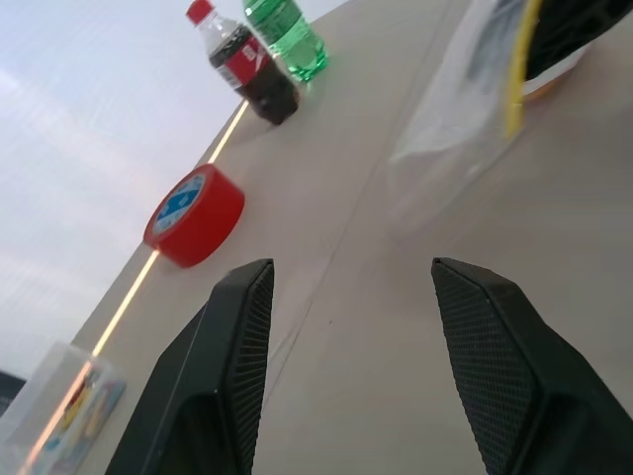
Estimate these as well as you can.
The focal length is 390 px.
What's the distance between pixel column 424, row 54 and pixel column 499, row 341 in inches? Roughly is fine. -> About 15 inches.
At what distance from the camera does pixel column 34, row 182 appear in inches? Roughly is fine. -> About 25 inches.
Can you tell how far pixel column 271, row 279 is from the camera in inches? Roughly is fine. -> About 4 inches.
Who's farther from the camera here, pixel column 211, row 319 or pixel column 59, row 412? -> Pixel column 59, row 412.
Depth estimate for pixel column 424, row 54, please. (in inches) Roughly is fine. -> About 15 inches.
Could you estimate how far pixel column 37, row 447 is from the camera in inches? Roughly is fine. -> About 12 inches.
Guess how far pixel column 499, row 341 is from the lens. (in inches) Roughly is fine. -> About 3 inches.
